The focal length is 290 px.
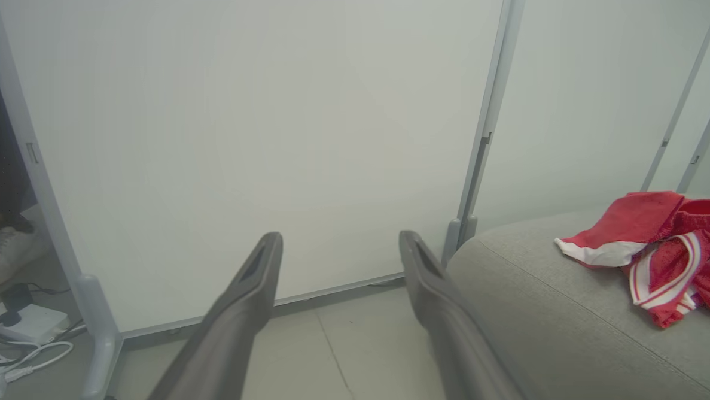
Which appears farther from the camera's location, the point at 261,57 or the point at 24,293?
the point at 24,293

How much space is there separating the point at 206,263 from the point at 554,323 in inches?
26.42

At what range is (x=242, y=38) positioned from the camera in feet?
1.715

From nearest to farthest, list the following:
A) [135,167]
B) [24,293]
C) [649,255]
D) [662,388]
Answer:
1. [662,388]
2. [649,255]
3. [135,167]
4. [24,293]

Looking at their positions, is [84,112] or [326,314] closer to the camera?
[84,112]

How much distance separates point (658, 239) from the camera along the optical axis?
40.4 cm

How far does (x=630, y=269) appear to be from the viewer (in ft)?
1.356

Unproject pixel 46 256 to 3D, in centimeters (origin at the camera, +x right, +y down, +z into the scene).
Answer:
(-115.8, 20.9, 99.5)

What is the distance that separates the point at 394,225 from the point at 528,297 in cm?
40.7

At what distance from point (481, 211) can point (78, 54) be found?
1.041 metres

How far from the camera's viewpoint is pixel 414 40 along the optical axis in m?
0.664

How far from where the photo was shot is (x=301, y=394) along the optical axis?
594 mm

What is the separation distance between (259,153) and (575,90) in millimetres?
973

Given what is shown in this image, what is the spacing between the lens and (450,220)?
922 mm

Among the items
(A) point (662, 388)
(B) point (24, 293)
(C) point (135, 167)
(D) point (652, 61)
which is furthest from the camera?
(D) point (652, 61)

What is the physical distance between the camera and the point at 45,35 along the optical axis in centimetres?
40.6

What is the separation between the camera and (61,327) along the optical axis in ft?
2.258

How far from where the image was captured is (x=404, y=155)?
2.496 feet

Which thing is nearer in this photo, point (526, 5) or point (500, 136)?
point (526, 5)

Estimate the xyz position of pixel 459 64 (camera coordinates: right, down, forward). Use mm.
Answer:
(255, -330, 734)

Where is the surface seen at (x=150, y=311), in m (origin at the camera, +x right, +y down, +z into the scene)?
(-0.463, 0.251, 0.619)

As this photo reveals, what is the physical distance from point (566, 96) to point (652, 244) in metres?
0.676

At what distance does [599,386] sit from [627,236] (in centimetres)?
20.9
